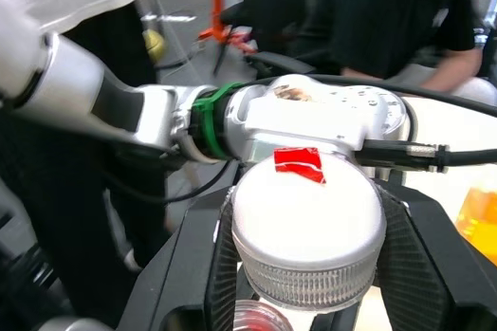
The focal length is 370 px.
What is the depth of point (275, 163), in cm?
9.0
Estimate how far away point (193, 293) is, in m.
0.061
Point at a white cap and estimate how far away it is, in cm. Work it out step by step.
Position in the image: (309, 237)
Edge pixels: (232, 232), (384, 232)
Size in the image = 384 − 232 = 152 px
True size ≈ 3.2 cm
Distance from the camera = focal length × true size / size in the image = 370 × 3.2 / 152 = 7.8 cm
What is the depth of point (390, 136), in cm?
19.0
